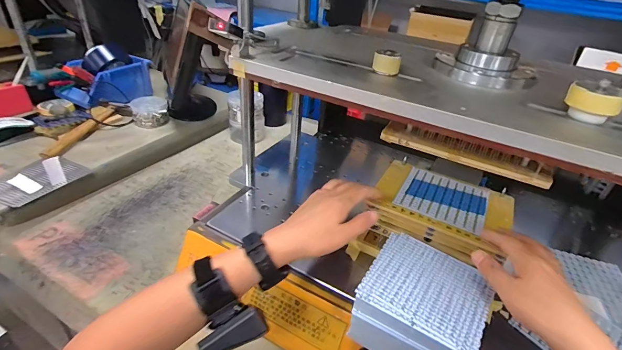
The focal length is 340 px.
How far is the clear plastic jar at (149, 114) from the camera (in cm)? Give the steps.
Edge pixels: (128, 105), (168, 105)
Physical span across the view ~ 11.9 cm
Apparent span = 168 - 128 = 40 px
Depth = focal length * physical span / apparent span = 340 * 11.9 / 40 = 101.2 cm
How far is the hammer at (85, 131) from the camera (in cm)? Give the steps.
Edge pixels: (39, 154), (125, 105)
Physical span across the view ~ 26.6 cm
Apparent span = sqrt((125 - 39)**2 + (154 - 105)**2) = 99 px
Depth = focal length * physical span / apparent span = 340 * 26.6 / 99 = 91.4 cm
